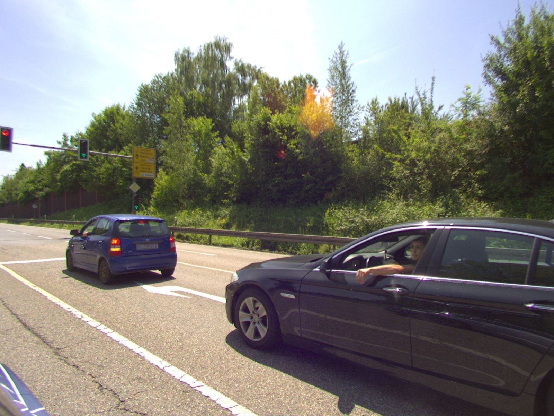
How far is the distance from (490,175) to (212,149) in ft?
67.5

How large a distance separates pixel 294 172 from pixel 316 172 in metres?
1.91

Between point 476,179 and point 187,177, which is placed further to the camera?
point 187,177

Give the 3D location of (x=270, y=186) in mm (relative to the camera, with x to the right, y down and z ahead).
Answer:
(-373, -1193, 20057)

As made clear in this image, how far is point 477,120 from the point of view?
553 inches

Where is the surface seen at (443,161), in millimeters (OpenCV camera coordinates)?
(8221, -2231, 16876)

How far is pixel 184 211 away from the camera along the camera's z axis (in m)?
26.8

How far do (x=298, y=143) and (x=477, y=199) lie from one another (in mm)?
9676

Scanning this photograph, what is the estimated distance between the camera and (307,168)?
1857 centimetres

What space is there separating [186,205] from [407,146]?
1761 cm

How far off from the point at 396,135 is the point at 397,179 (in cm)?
452

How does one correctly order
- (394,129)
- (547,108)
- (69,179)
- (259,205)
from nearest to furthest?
(547,108), (394,129), (259,205), (69,179)

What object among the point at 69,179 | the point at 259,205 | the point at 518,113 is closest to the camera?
the point at 518,113

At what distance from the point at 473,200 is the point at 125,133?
36379 millimetres

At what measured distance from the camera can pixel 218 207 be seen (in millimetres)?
23749

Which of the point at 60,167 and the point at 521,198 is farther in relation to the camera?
the point at 60,167

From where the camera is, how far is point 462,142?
14.9 m

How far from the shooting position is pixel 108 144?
135ft

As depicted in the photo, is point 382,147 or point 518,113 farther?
point 382,147

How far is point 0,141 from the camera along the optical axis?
807 inches

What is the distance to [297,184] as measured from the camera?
18.9 m

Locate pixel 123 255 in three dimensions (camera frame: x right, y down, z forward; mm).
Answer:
(-3219, 972, 7341)

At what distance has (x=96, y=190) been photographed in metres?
41.3
